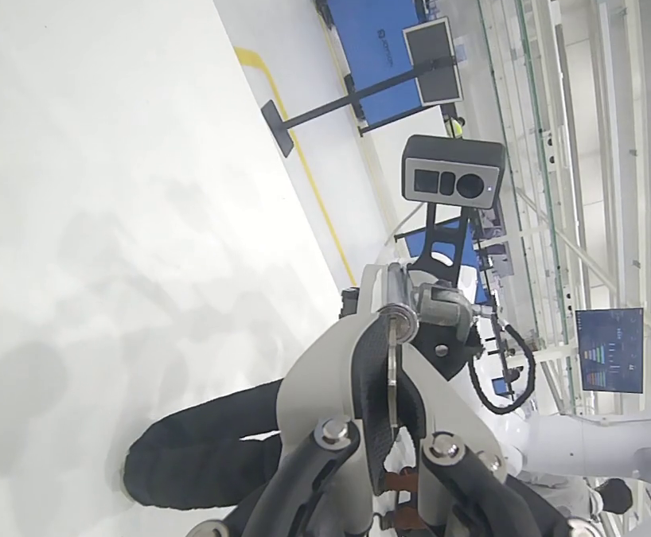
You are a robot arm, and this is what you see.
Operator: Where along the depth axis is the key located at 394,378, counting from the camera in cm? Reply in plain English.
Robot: Seen from the camera, the key located at 394,378 lies at a depth of 11.5 cm.
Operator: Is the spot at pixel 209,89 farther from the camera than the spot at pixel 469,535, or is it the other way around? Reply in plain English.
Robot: Comparing how far the spot at pixel 209,89 and the spot at pixel 469,535 are from the camera, the farther is the spot at pixel 209,89.
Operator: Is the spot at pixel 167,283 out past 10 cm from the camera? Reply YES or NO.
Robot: YES
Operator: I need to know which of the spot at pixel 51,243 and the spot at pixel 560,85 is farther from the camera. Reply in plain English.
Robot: In this photo, of the spot at pixel 51,243 and the spot at pixel 560,85, the more distant one is the spot at pixel 560,85.
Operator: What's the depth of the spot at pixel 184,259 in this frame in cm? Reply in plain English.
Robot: Seen from the camera, the spot at pixel 184,259 lies at a depth of 38.3 cm.
